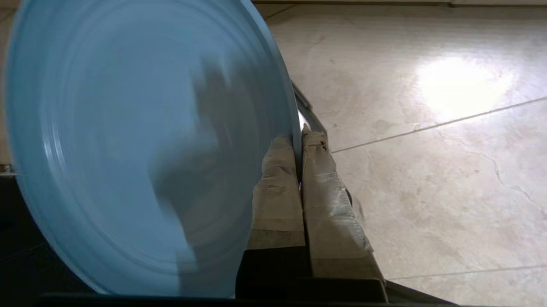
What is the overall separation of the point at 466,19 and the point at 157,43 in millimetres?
573

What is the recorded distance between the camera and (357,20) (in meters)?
0.559

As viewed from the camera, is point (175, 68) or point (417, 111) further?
point (417, 111)

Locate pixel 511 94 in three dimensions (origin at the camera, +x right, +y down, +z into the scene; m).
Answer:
(0.441, -0.111, 0.509)

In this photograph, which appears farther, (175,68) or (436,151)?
(436,151)

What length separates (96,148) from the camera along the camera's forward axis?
17.9cm

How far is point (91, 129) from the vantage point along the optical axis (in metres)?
0.177

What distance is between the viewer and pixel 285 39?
24.04 inches

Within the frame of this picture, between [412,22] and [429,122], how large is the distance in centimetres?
19.8

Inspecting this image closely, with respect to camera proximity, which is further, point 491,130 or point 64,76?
point 491,130

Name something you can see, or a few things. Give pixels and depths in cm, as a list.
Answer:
- pale tiled floor (427,149): 57.3 cm
- light-blue plate (127,149): 18.1 cm

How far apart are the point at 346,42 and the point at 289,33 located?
12.6cm

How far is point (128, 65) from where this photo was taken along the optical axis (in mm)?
165

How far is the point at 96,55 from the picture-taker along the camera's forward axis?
162 mm

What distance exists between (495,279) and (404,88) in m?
0.457

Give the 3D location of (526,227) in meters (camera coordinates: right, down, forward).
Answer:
(0.506, 0.149, 0.551)

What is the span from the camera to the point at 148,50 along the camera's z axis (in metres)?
0.161

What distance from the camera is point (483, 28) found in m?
0.499
